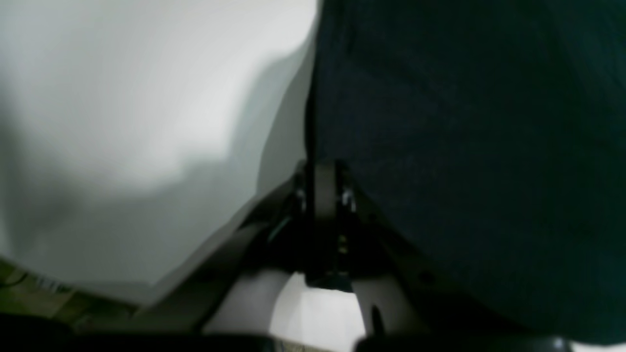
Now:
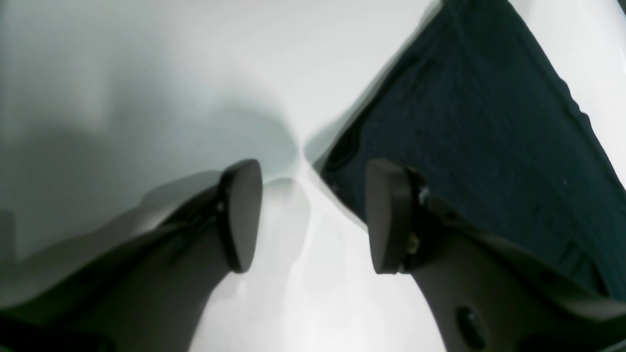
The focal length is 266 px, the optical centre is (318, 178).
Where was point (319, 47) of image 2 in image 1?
out of view
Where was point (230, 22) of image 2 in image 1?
out of view
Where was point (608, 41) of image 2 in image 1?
out of view
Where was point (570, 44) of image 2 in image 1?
out of view
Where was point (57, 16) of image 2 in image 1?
out of view
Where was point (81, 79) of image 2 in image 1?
out of view
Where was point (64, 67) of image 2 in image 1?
out of view
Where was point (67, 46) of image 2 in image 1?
out of view
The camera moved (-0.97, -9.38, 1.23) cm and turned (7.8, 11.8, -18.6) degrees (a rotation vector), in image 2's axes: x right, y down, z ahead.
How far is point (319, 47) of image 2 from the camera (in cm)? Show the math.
Same point in image 1: out of view, so can't triangulate
Depth by eye ≈ 16.7 cm
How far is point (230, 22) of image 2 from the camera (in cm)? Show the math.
Same point in image 1: out of view, so can't triangulate
Depth by eye ≈ 14.7 cm
